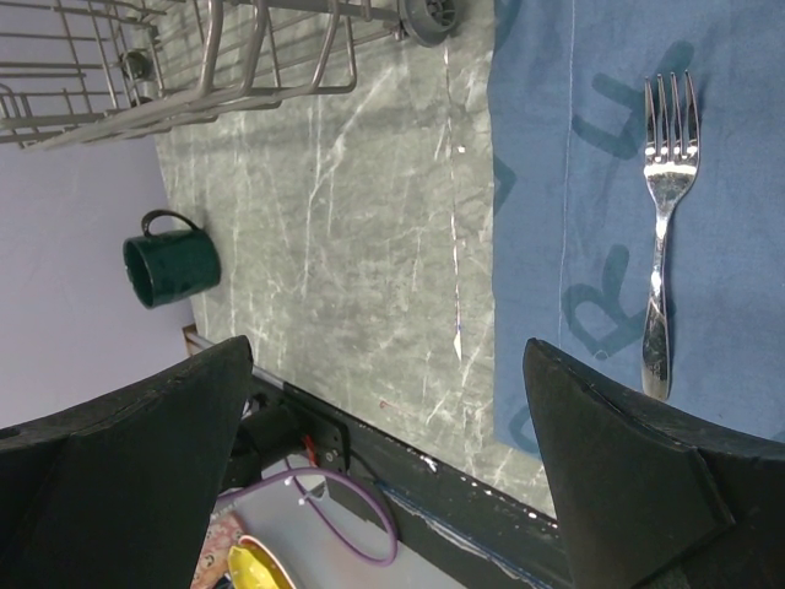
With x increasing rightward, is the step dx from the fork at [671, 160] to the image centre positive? no
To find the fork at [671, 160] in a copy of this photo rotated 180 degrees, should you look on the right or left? left
